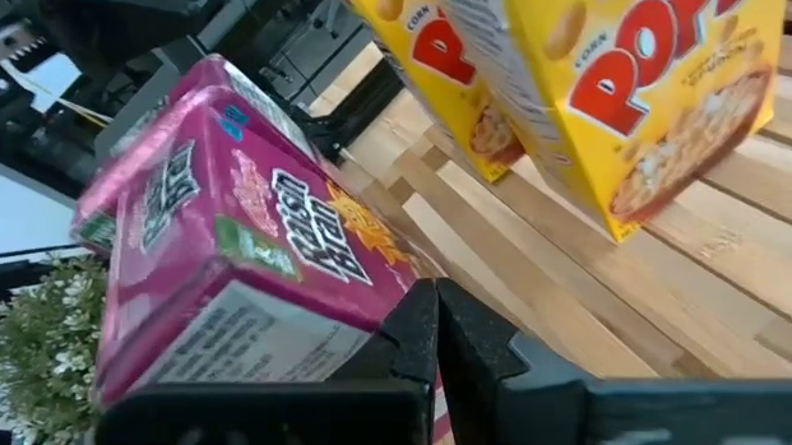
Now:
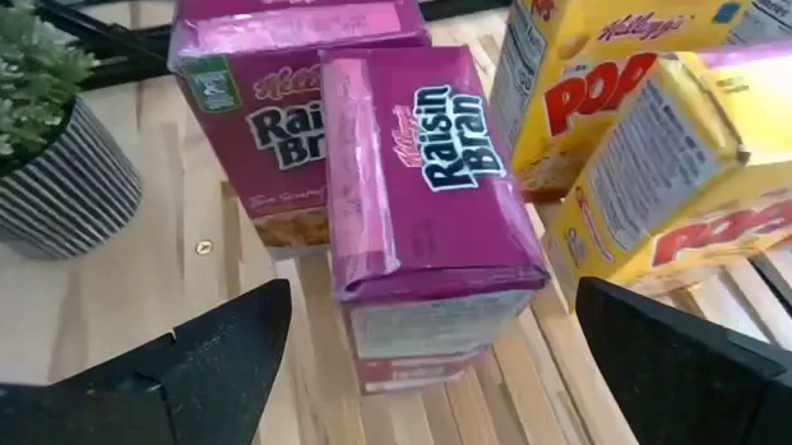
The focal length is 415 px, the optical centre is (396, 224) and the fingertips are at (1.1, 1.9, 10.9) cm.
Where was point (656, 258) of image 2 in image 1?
[611, 124]
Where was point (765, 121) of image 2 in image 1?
out of view
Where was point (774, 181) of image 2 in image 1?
out of view
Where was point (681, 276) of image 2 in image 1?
[697, 122]
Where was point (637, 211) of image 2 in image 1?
[517, 94]
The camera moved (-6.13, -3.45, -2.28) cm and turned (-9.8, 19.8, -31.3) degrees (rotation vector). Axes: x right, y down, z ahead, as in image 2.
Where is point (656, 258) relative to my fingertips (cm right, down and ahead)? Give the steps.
Match in image 1: (611, 124)
Lens distortion: small
Corrected for the turn = (611, 124) rotated by (9.8, -19.8, 31.3) degrees = (497, 147)
Shift in x = 497 - 656 = -159 px
Pixels from centre = 497 - 396 = 101 px
Depth = (focal length * move right - pixels from centre * move ahead) / shift = (415 * (-6.13) - 101 * (-2.28)) / (-159) = (-2543.95 - (-230.28)) / (-159) = -2313.67 / (-159) = 14.6 cm
Right of the camera = (x - centre x) * depth / focal length = (656 - 396) * 14.6 / 415 = 9.1 cm
Down from the camera = (y - centre y) * depth / focal length = (258 - 224) * 14.6 / 415 = 1.2 cm
Offset = (right, down, depth) - fingertips = (9.1, 1.2, 14.6) - (1.1, 1.9, 10.9) = (8.0, -0.7, 3.7) cm
Between the fingers? no
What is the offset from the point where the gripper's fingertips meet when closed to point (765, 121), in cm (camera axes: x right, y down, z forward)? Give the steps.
Match in image 1: out of view, so can't triangulate
Depth by eye ~ 9.7 cm
Right of the camera = (x - centre x) * depth / focal length = (765 - 396) * 9.7 / 415 = 8.6 cm
Down from the camera = (y - centre y) * depth / focal length = (121 - 224) * 9.7 / 415 = -2.4 cm
Offset = (right, down, depth) - fingertips = (8.6, -2.4, 9.7) - (1.1, 1.9, 10.9) = (7.5, -4.3, -1.2) cm
Between the fingers? no
